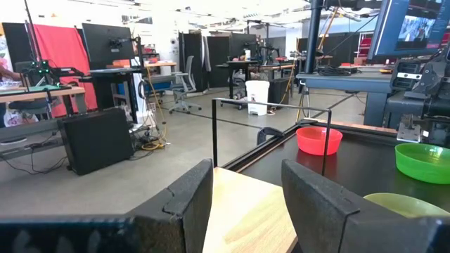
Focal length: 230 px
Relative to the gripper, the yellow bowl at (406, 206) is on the right.
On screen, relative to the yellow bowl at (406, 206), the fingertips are higher.
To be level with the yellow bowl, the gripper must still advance 180 millimetres.
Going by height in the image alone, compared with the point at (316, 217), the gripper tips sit higher.
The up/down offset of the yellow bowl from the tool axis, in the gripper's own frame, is 167 millimetres down.
